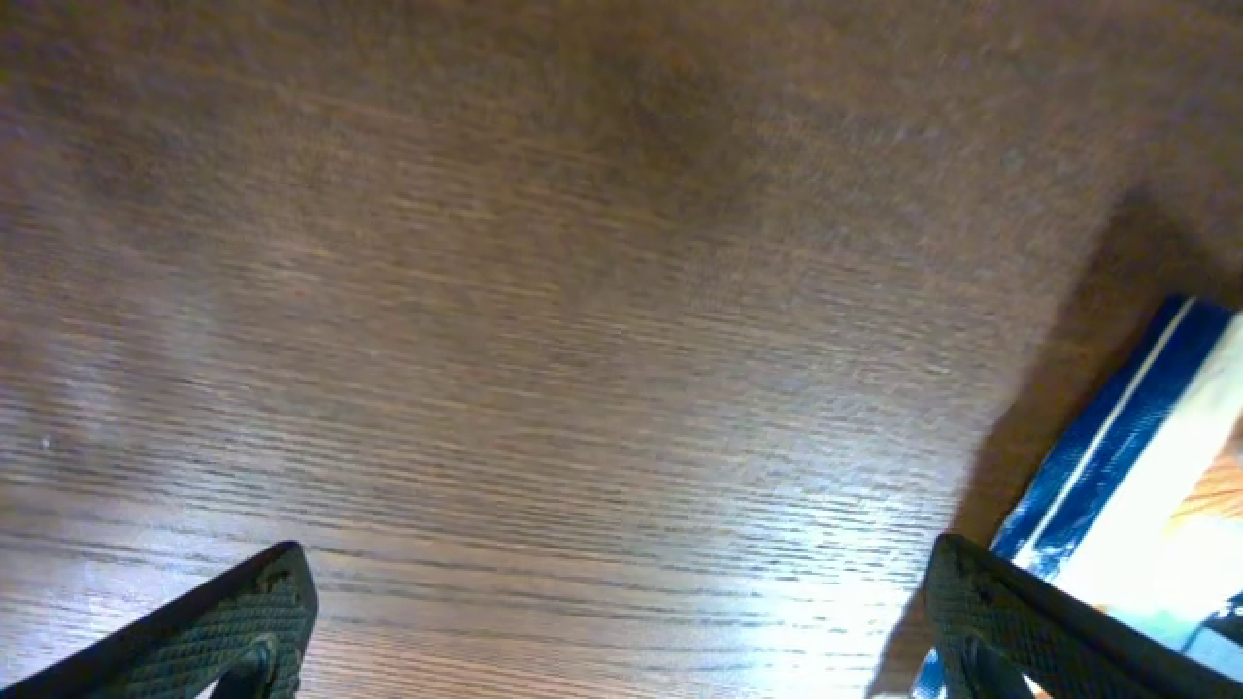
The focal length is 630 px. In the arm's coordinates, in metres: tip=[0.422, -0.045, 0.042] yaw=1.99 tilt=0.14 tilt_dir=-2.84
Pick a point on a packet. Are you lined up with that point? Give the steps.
Packet: pixel (1123, 523)
Going straight down, the gripper lands at: (617, 427)
Error right in the picture ≈ 0.123 m
Error up in the picture ≈ -0.024 m
Picture right, in the arm's axes = (cos(yaw), sin(yaw)) = (cos(1.99), sin(1.99)) = (-0.407, 0.913)
Picture up, in the arm's axes = (-sin(yaw), cos(yaw)) = (-0.913, -0.407)
Move = error right · picture right + error up · picture up = 0.123 · (-0.407, 0.913) + (-0.024) · (-0.913, -0.407) = (-0.028, 0.122) m
New position = tip + move = (0.422, -0.045) + (-0.028, 0.122) = (0.394, 0.077) m
Distance to move = √((-0.028)² + 0.122²) = 0.125 m
Lined up (within 0.02 m)? 0.125 ≥ 0.02, so no
